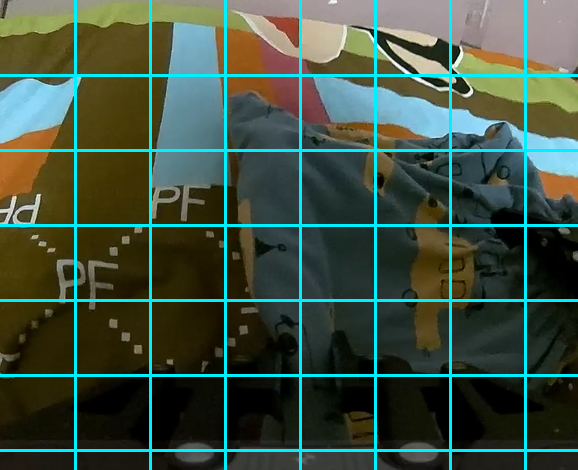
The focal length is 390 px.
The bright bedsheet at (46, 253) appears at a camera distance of 7 inches.
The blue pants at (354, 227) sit 7 inches from the camera.
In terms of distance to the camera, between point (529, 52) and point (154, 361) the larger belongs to point (529, 52).
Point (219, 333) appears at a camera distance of 7 inches.
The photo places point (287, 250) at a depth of 6 inches.
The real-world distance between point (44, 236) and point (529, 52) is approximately 28 inches.
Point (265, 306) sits 6 inches from the camera.
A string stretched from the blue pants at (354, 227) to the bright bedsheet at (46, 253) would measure 6 inches.
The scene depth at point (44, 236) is 7 inches.
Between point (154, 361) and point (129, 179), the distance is 4 inches.
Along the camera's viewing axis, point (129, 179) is 8 inches out.
